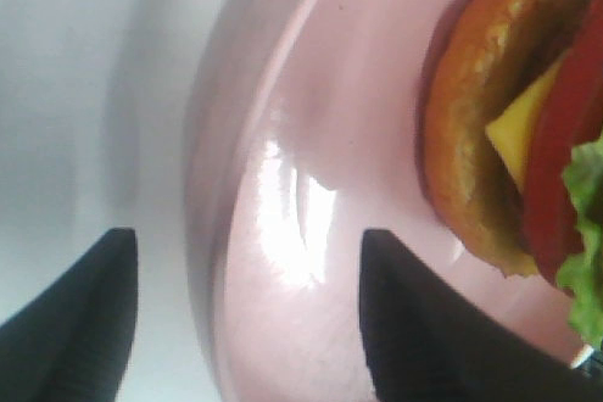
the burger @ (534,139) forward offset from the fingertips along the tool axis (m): 0.040
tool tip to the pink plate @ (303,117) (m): 0.057
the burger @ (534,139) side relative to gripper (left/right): right
